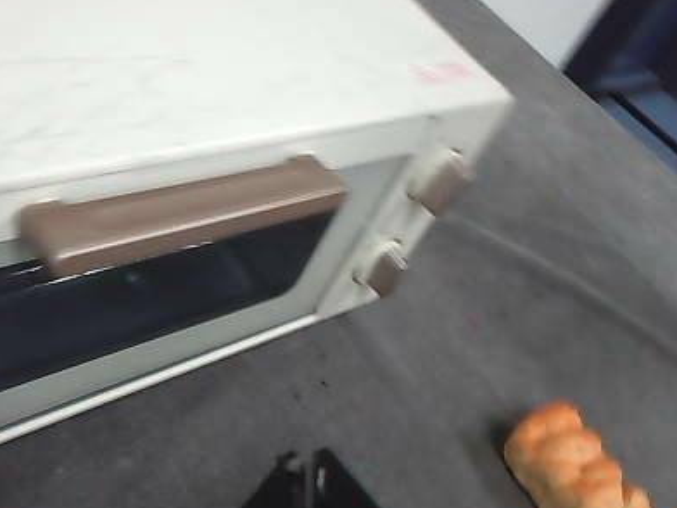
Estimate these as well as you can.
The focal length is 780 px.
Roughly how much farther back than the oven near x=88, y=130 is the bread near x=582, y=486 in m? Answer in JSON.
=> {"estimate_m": 0.205}
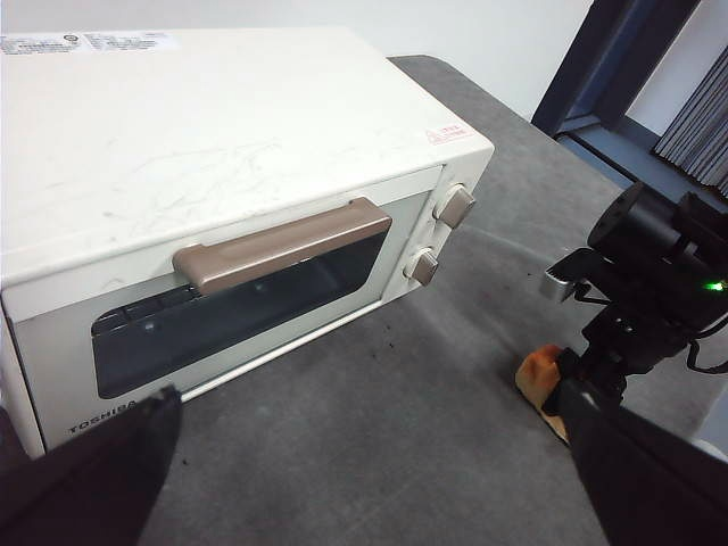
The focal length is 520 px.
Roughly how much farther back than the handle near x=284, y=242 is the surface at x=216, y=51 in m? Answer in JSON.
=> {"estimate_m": 0.113}
